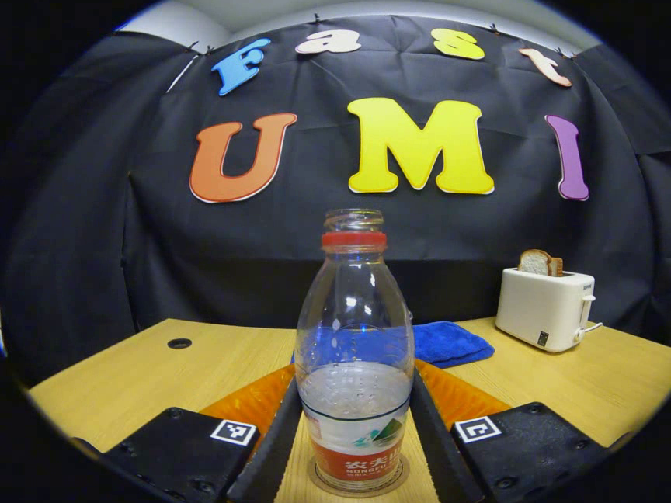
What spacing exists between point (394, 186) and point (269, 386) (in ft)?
1.515

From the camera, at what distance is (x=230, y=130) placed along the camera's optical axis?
1.776 feet

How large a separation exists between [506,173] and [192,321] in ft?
2.917

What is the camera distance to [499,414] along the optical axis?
56 millimetres

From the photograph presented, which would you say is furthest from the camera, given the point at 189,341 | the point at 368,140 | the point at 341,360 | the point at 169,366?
the point at 368,140

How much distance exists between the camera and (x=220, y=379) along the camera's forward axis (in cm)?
28.0

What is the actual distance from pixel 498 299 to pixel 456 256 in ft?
0.576

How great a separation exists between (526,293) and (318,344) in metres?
0.450

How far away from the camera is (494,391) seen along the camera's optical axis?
8.60 inches

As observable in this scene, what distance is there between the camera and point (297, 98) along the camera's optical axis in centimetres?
52.9

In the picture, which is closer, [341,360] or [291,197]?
[341,360]

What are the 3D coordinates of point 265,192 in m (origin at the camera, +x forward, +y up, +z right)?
(0.510, 0.144, -0.152)

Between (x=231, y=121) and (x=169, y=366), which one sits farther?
(x=231, y=121)

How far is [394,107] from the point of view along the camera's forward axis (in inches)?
19.00

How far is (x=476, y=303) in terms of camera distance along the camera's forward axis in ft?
1.571

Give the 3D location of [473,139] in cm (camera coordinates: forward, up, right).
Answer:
(46.1, 30.6, 31.3)

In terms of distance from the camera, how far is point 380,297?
0.307ft

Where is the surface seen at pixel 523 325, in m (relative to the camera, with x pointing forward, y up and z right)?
(0.350, -0.157, 0.353)

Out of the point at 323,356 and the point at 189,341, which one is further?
the point at 189,341

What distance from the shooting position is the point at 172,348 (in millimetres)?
356

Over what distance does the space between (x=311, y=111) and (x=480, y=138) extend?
412 mm

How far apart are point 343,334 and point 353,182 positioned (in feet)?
1.465

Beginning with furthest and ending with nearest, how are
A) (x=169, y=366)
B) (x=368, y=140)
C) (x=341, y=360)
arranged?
(x=368, y=140)
(x=169, y=366)
(x=341, y=360)
